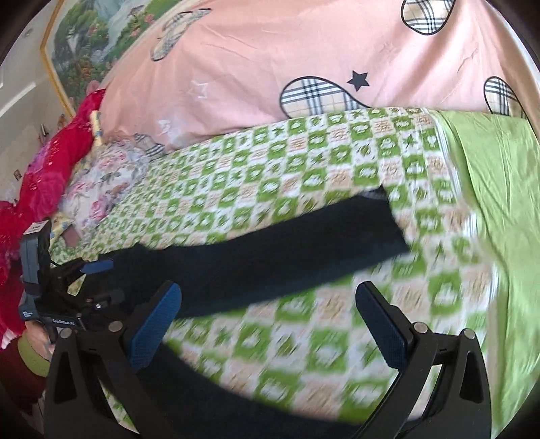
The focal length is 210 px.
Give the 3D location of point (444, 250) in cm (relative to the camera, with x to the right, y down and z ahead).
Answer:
(19.2, 3.0, 16.5)

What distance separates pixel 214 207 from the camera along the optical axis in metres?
0.39

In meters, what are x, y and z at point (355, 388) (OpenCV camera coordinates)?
(0.076, 0.143, 0.125)

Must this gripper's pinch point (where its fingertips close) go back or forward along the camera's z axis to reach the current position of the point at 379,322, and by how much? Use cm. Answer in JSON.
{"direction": "back", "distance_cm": 5.3}

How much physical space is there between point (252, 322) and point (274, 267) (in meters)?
0.07

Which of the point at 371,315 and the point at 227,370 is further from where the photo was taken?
the point at 227,370

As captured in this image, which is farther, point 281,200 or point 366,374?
point 281,200

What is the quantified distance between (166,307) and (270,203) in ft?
0.86

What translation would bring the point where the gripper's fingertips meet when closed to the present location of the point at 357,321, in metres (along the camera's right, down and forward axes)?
(0.084, 0.057, 0.041)

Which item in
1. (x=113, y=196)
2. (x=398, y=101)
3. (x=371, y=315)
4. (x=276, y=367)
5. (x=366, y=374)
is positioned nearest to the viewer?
(x=371, y=315)

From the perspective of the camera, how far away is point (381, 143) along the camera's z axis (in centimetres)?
28.2

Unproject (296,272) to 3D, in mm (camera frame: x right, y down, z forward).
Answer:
(31, 53, 222)

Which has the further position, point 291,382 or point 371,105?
point 371,105

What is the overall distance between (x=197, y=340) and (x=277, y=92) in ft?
1.53

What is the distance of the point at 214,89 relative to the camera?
39.7 cm

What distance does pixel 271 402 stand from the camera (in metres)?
0.14

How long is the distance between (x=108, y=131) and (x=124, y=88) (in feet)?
0.72

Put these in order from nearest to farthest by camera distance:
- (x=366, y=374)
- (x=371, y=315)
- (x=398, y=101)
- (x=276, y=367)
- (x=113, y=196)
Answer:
1. (x=371, y=315)
2. (x=366, y=374)
3. (x=276, y=367)
4. (x=398, y=101)
5. (x=113, y=196)

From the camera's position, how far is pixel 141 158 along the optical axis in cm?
65.2

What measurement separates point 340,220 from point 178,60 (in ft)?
1.64

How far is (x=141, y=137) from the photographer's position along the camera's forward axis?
22.41 inches

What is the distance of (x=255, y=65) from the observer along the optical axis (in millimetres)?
342

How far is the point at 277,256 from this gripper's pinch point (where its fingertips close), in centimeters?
12.2

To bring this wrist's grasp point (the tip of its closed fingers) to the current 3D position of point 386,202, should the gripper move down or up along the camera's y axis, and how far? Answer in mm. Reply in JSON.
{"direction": "up", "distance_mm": 61}

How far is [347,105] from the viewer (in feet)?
1.17

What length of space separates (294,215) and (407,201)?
16.1cm

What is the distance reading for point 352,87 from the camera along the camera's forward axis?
1.071 feet
